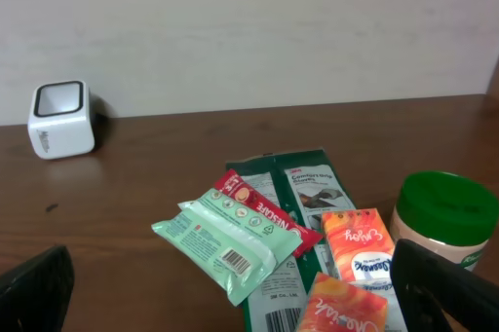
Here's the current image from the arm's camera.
Prompt: What forward distance along the approach axis separates the fingertips from the green-lidded jar at 446,210? Measure in centimeters.
Response: 13.1 cm

Prompt: From this vantage point, how far off is the red sachet at 230,185? Measure in centimeters.
Response: 38.2 cm

Prompt: Along the tool's pointing axis, how far past the tip is the pale green packet at 232,240? Measure in centimeters.
Response: 16.2 cm

